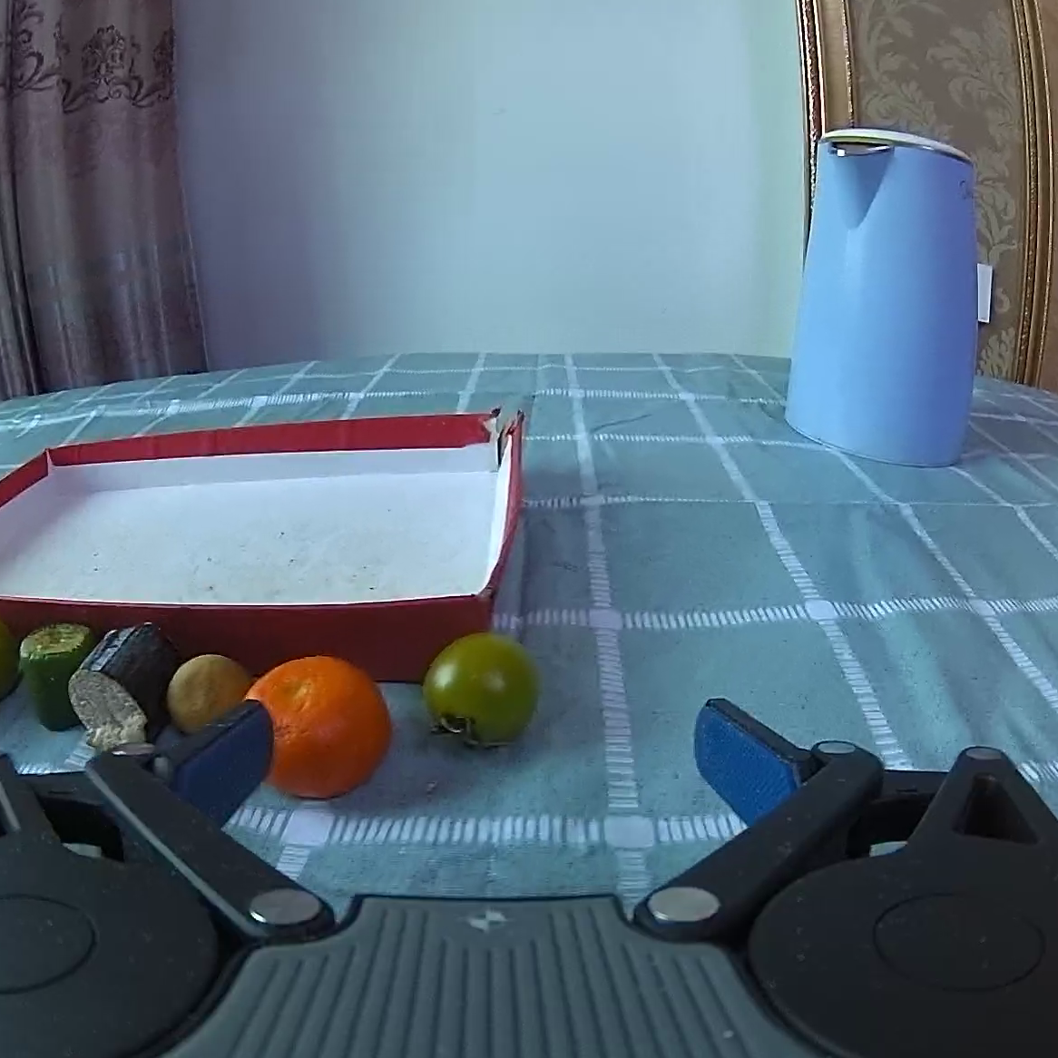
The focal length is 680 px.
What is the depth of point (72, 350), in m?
1.037
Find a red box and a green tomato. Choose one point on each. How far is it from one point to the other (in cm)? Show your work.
Red box: pixel (202, 610), depth ≈ 21.7 cm
Green tomato: pixel (482, 690), depth ≈ 19.5 cm
Gap in the image plane ≈ 9.8 cm
Depth gap = 21.7 - 19.5 = 2.2 cm
Straight-line distance = sqrt(gap in the image plane^2 + depth gap^2) = sqrt(9.8^2 + 2.2^2) = 10.0 cm
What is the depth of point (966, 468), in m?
0.397
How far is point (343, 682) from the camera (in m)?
0.189
